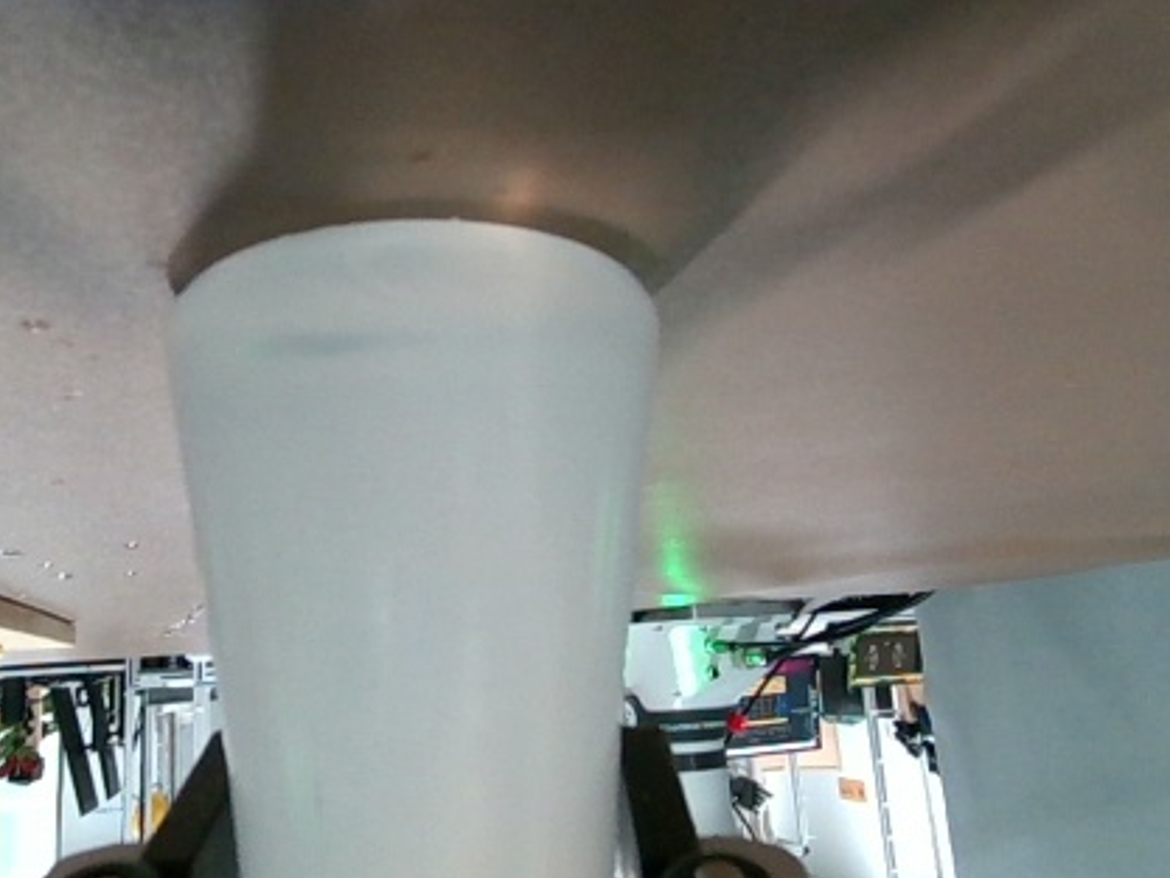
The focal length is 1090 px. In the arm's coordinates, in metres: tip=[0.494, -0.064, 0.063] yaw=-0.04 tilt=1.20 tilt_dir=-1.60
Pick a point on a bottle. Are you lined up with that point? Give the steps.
Bottle: pixel (416, 626)
Spot straight below the gripper: (426, 343)
Gap right in the image ≈ 0.001 m
Gap up in the image ≈ 0.049 m (as if seen from straight overhead; perspective puts the point's pixel below the landing spot)
Image right, in the arm's axes = (cos(yaw), sin(yaw)) = (cos(-0.04), sin(-0.04)) = (0.999, -0.040)
Image up, in the arm's axes = (-sin(yaw), cos(yaw)) = (0.040, 0.999)
Move = gap right * image right + gap up * image up = 0.001 * (0.999, -0.040) + 0.049 * (0.040, 0.999) = (0.003, 0.049) m
Target = tip + move = (0.494, -0.064) + (0.003, 0.049) = (0.497, -0.015) m
Distance to move = sqrt(0.003^2 + 0.049^2) = 0.049 m
Lined up (within 0.02 m)? 0.049 >= 0.02, so no
